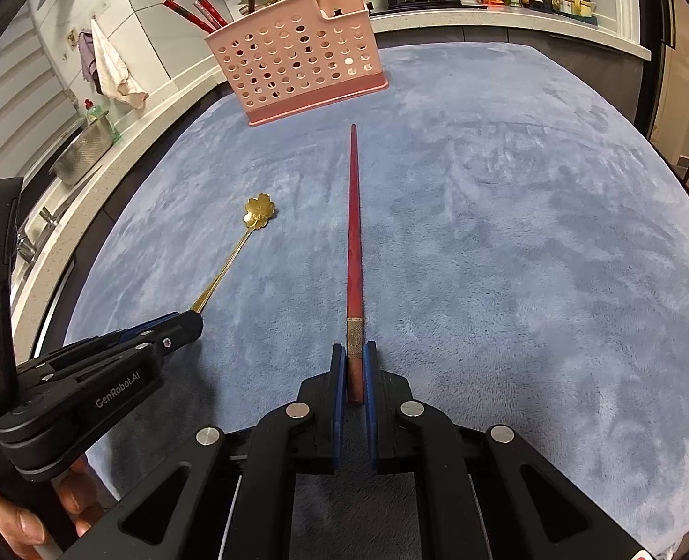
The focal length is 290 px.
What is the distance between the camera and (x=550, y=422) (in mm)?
85

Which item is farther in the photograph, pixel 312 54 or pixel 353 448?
pixel 312 54

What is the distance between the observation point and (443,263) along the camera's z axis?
0.466ft

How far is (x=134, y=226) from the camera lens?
29.6 centimetres

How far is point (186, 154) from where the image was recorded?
366 mm

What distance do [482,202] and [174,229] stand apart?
26.5 centimetres

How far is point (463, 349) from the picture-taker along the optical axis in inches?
4.56

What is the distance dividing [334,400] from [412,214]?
0.390 feet

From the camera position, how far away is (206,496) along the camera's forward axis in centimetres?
4.6

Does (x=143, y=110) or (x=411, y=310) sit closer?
(x=411, y=310)

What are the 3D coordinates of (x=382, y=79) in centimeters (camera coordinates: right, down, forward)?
(4.2, -23.7, 28.2)

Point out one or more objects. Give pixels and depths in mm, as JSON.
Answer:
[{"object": "table", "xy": [518, 248], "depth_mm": 132}]

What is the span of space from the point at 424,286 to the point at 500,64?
1.227 ft

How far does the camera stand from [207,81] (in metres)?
0.591

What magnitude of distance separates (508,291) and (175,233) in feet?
0.898

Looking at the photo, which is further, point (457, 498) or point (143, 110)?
point (143, 110)

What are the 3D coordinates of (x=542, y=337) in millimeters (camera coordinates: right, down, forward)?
(88, 25, 105)

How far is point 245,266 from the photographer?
18.5cm
